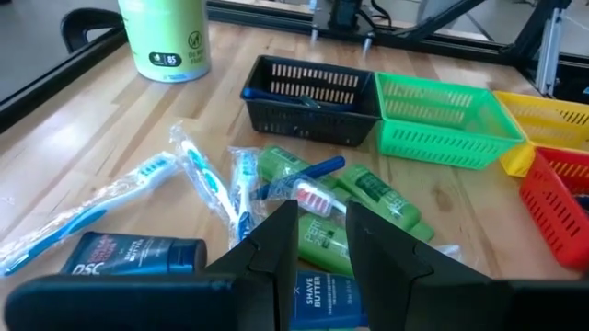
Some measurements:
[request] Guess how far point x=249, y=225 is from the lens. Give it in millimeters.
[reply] 224 millimetres
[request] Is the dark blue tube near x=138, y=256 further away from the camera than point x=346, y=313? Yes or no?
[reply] yes
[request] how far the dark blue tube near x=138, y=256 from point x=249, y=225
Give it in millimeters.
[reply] 82 millimetres
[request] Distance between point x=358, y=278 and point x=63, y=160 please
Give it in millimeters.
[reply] 326 millimetres
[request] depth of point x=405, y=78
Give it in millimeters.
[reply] 385 millimetres
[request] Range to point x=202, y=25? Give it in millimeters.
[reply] 396 millimetres
